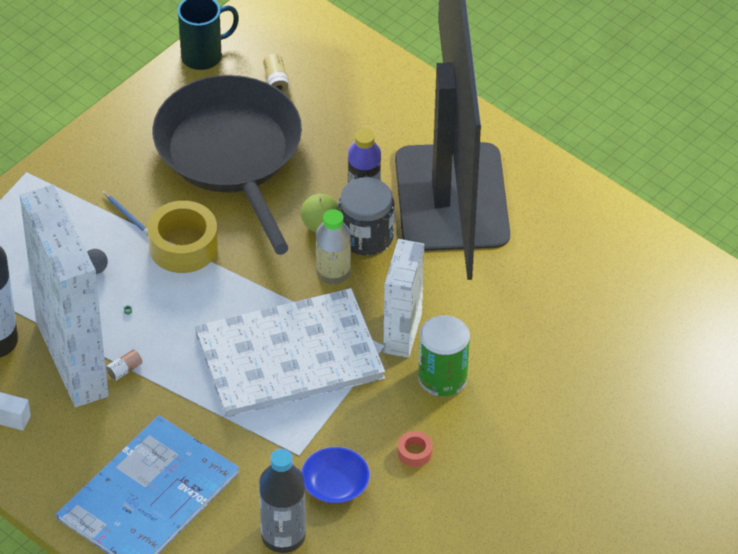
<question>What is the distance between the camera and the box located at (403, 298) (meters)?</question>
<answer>4.15 meters</answer>
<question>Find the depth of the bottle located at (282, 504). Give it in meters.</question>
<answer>3.93 meters</answer>
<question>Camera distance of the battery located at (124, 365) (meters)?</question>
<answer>4.21 meters</answer>
